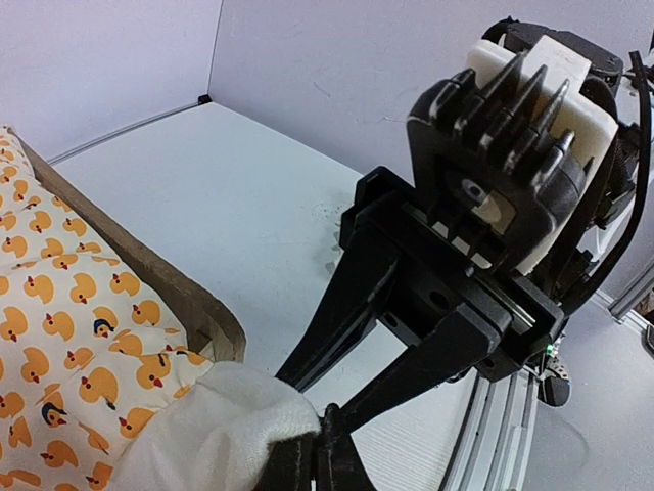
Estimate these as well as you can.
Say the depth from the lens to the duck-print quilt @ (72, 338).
It's roughly 13.5cm from the lens.
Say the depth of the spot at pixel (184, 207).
It's roughly 46.9cm from the lens.
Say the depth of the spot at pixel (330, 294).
It's roughly 12.4cm from the lens.
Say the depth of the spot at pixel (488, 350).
It's roughly 10.3cm from the lens.
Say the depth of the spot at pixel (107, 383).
It's roughly 11.3cm from the lens.
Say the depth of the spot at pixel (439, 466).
It's roughly 28.2cm from the lens.
